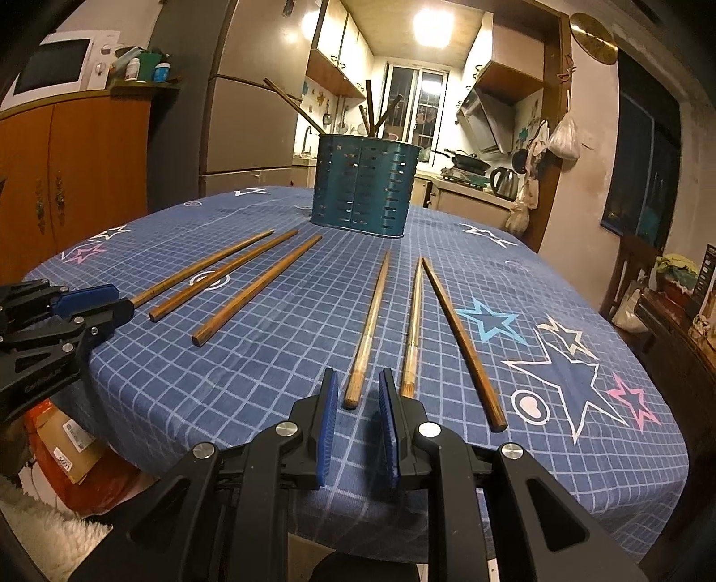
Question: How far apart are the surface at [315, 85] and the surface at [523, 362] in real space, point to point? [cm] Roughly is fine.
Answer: 317 centimeters

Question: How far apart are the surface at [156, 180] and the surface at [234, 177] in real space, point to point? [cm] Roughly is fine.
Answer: 35 centimeters

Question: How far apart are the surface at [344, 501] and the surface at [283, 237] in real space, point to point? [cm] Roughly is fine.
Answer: 30 centimeters

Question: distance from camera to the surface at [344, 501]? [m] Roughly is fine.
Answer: 0.08 meters

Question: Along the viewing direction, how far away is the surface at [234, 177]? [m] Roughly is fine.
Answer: 0.86 meters

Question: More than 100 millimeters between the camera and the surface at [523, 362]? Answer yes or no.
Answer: yes

